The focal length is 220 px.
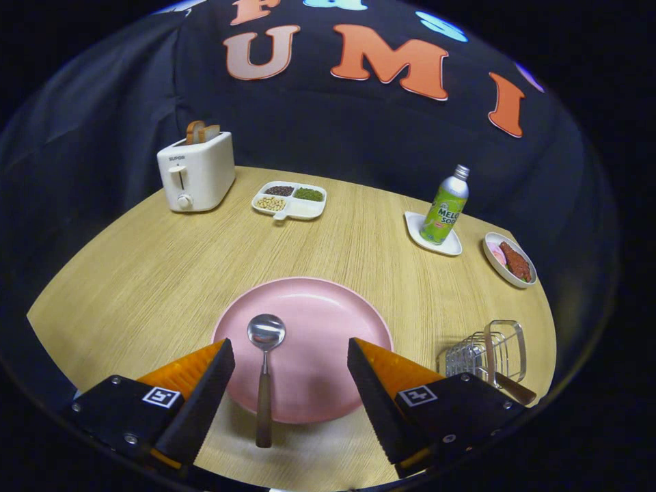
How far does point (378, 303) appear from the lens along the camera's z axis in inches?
12.21

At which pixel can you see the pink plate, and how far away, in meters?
(320,321), 0.264 meters

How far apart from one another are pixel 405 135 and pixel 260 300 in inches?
25.98

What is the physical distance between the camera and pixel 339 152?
67.3 centimetres

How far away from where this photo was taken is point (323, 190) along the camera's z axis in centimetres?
55.1

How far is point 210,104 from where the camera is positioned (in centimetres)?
59.2

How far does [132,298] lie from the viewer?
0.224m

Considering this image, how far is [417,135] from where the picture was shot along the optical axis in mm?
576

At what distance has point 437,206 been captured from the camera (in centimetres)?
41.2

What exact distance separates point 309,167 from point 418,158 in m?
0.369

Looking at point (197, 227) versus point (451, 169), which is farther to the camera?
point (451, 169)

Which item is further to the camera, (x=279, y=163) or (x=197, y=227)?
(x=279, y=163)

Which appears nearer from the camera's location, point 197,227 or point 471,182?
point 197,227

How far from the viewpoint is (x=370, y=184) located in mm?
726

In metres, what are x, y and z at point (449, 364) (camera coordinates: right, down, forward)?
(0.163, 0.164, 0.212)

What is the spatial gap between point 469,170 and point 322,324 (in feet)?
2.369

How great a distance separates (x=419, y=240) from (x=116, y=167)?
1.075m

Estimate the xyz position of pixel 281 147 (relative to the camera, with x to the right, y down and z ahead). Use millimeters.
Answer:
(-147, -393, 691)
